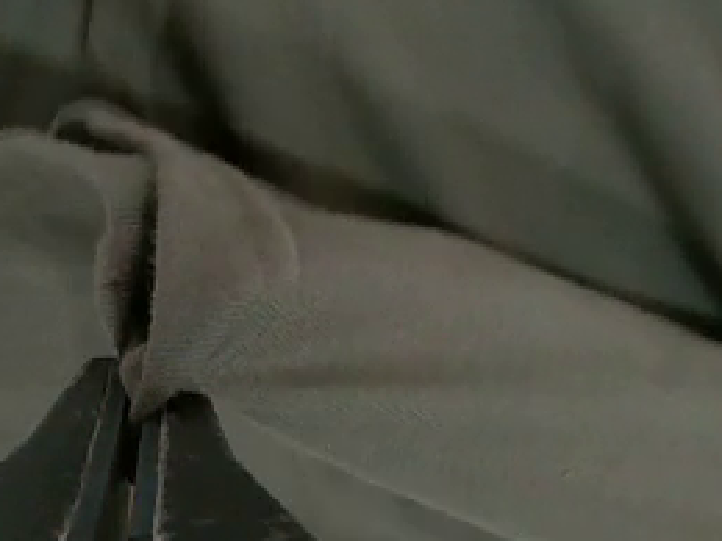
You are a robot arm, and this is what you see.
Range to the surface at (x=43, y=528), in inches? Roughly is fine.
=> 3 inches
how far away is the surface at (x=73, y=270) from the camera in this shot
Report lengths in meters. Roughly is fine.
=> 0.27 meters
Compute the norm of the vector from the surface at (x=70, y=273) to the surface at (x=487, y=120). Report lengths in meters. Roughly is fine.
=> 0.13 meters
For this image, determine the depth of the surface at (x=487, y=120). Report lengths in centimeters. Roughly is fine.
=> 32 centimeters
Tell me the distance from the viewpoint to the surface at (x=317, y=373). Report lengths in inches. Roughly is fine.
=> 10 inches
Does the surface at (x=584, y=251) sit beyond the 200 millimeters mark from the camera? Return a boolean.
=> True
